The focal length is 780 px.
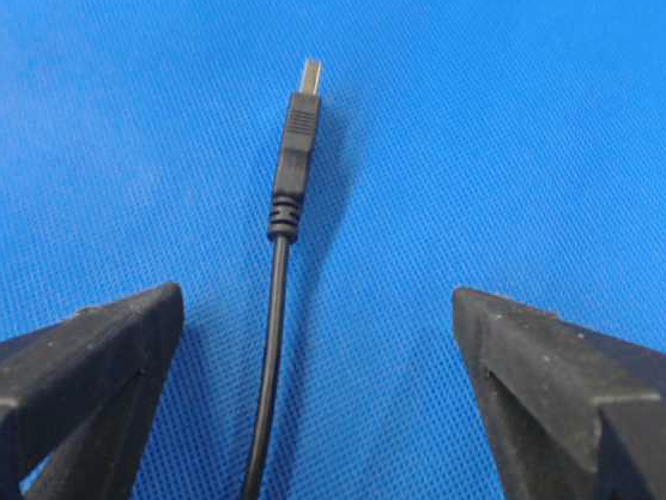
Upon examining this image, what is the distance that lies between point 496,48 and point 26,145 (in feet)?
0.408

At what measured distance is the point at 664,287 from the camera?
0.596 ft

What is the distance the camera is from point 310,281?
17.6 cm

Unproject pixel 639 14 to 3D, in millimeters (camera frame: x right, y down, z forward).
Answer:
(87, -67, 223)

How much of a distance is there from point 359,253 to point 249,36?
0.070 metres

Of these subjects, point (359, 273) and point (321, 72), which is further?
point (321, 72)

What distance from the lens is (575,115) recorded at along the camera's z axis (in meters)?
0.204

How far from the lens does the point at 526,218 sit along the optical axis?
0.618 feet

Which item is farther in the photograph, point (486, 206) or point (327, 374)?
point (486, 206)

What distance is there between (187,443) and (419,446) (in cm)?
4.7

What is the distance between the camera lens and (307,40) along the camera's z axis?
20.9 centimetres

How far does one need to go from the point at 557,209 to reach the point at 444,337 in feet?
0.150

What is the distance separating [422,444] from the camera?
16.0 centimetres

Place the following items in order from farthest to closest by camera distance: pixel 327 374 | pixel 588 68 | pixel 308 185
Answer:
pixel 588 68 > pixel 308 185 > pixel 327 374

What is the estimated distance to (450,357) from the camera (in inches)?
6.69

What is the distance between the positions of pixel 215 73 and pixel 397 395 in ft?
0.316

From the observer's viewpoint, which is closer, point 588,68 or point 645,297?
point 645,297

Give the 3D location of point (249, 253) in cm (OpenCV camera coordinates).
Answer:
(-1.9, 0.1, 17.8)

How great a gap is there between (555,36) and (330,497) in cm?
14.0

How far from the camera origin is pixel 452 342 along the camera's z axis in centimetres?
17.2

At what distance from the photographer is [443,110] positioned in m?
0.203

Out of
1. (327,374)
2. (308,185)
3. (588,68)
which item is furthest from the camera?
(588,68)

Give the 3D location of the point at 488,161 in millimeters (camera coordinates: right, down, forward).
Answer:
(39, -22, 196)
